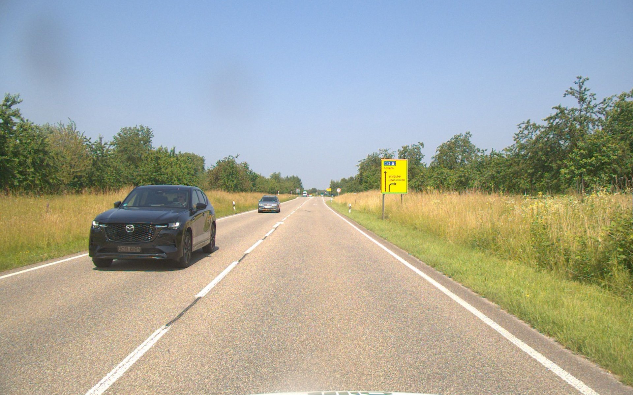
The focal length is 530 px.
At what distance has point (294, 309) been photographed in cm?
716

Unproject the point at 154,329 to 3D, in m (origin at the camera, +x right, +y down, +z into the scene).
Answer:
(-1.90, 1.47, 6.05)

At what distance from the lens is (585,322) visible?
243 inches

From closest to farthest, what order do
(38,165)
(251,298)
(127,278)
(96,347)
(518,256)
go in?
1. (96,347)
2. (251,298)
3. (127,278)
4. (518,256)
5. (38,165)

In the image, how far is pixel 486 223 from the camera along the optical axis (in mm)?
15669

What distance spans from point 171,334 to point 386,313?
2814 millimetres

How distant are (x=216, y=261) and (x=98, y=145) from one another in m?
50.6

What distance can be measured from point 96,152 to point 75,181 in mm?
3817

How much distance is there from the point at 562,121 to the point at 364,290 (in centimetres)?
3480

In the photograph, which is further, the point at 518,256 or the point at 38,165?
the point at 38,165

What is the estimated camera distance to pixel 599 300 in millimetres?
7773

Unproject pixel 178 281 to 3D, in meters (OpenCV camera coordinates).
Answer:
(-2.53, 1.48, 9.42)

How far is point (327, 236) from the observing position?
20.6 metres

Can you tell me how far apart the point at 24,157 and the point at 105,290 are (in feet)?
90.0

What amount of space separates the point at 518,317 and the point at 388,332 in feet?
6.84

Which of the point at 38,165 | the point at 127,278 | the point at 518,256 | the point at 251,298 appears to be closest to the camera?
the point at 251,298

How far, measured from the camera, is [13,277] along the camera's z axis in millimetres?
9566

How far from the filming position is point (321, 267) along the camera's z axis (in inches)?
450

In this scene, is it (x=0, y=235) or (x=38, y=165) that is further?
(x=38, y=165)

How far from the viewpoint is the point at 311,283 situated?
9443 mm

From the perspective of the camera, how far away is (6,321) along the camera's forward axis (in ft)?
21.2

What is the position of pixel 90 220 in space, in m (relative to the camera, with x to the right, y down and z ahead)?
(-9.01, 0.98, 20.73)

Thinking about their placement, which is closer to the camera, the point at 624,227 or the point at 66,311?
the point at 66,311
